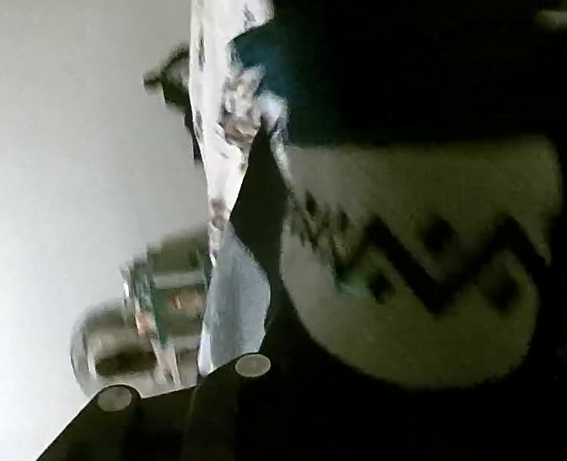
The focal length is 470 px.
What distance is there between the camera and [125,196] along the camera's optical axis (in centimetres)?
187.5

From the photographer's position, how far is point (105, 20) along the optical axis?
5.539ft

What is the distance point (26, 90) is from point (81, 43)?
0.996 feet

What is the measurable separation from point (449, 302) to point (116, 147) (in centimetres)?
192.0

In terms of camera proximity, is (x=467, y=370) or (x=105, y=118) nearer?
(x=467, y=370)

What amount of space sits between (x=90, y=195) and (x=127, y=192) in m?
0.163

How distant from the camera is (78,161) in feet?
5.853

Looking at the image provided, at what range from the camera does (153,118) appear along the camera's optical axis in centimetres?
184.4

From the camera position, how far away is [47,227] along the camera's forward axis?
5.885ft

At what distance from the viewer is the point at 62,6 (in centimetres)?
160.9

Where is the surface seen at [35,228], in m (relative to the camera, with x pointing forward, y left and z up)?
(1.776, 1.063, -0.035)

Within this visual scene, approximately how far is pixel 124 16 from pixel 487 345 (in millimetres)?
1984

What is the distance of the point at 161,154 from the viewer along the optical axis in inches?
74.41

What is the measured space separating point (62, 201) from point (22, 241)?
0.871 ft

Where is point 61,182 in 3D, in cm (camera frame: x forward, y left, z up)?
(177.7, 93.8, 15.8)

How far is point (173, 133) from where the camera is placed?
1.888 meters

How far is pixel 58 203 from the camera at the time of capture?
1.786m

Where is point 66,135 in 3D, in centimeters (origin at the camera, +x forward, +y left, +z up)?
(174.8, 91.5, 34.3)

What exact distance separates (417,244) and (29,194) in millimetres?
1993

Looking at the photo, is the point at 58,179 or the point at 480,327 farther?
the point at 58,179
